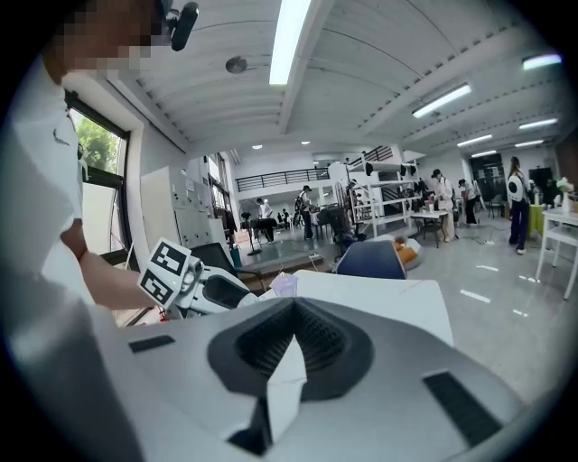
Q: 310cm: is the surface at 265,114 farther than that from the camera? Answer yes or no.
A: No.
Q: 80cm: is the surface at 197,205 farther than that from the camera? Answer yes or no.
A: Yes.
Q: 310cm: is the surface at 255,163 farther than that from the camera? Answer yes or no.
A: Yes.
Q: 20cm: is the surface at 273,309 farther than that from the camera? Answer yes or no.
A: No.
